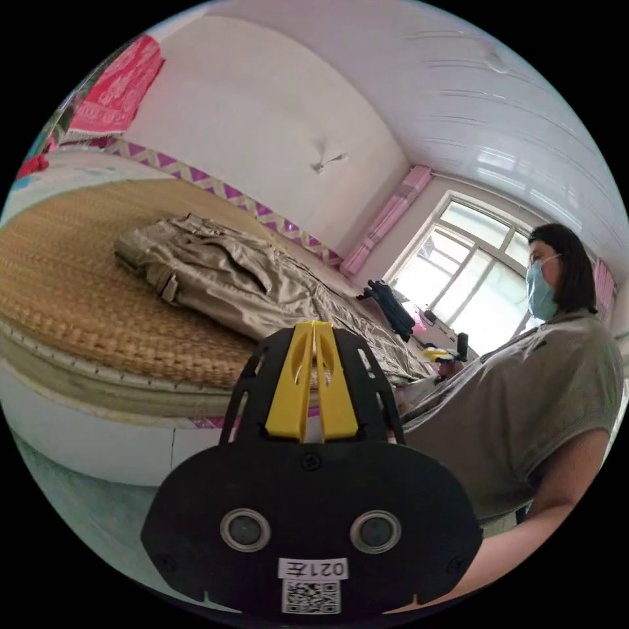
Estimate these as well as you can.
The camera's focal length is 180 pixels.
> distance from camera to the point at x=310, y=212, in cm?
261.6
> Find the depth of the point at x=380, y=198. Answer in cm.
293.7
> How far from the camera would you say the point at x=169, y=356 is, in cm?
16.3
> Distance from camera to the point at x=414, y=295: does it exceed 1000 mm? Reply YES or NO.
YES
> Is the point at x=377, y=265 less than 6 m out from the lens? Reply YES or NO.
YES
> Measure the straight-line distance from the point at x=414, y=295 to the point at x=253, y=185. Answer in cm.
292.5
